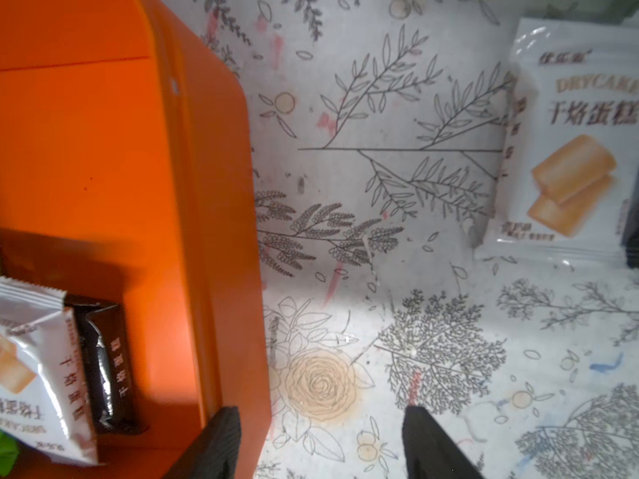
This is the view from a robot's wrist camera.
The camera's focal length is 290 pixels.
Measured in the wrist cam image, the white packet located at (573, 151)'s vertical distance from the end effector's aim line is 7 cm up.
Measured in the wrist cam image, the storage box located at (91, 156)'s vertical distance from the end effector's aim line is 7 cm up.
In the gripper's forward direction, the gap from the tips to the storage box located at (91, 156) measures 7 cm.
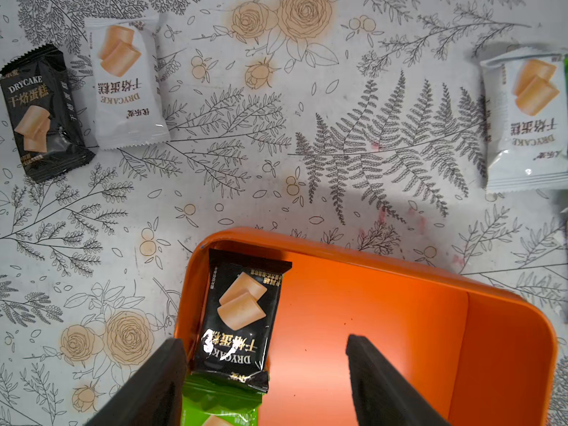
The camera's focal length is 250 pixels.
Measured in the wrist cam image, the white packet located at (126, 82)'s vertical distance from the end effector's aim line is 8 cm up.
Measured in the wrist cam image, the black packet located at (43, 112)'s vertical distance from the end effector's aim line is 7 cm up.
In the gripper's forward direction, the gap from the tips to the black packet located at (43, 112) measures 12 cm.
